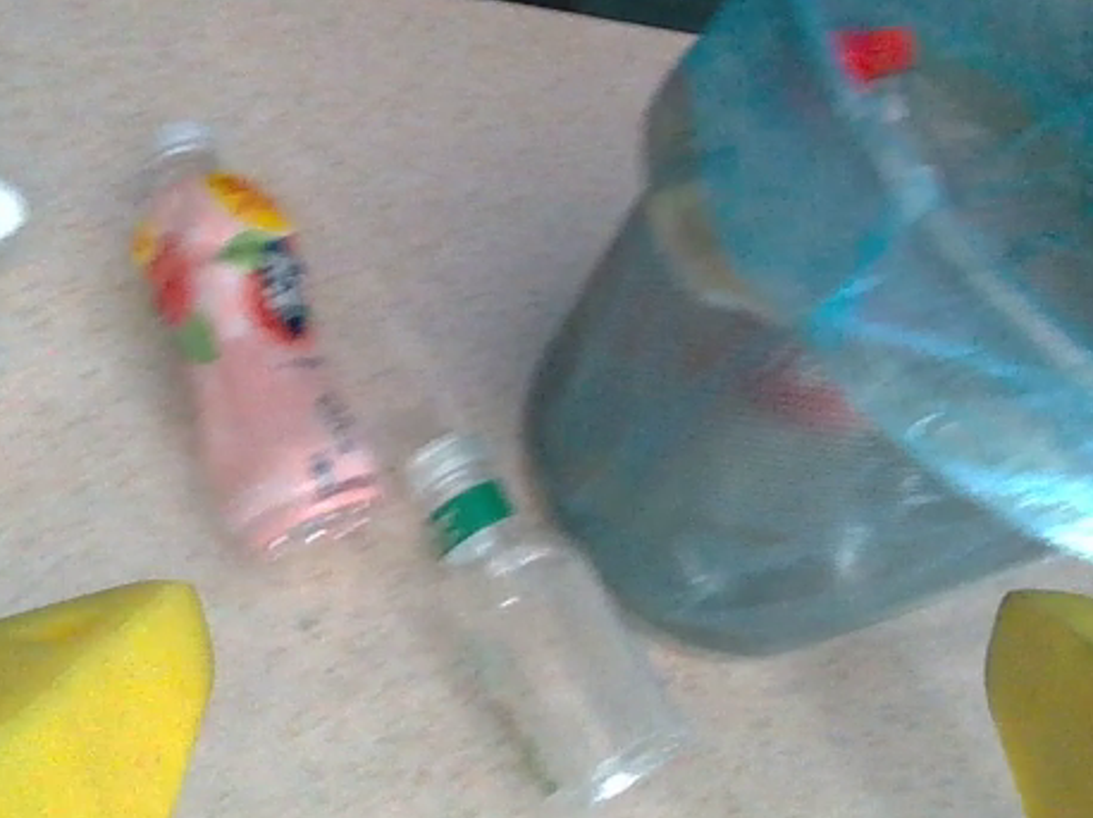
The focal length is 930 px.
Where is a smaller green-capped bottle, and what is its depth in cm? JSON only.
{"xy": [538, 621], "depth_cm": 37.2}
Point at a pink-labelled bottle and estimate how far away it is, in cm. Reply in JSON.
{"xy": [261, 373], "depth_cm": 38.0}
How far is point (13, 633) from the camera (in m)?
0.078
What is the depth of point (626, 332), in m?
0.376
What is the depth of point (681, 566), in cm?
38.9
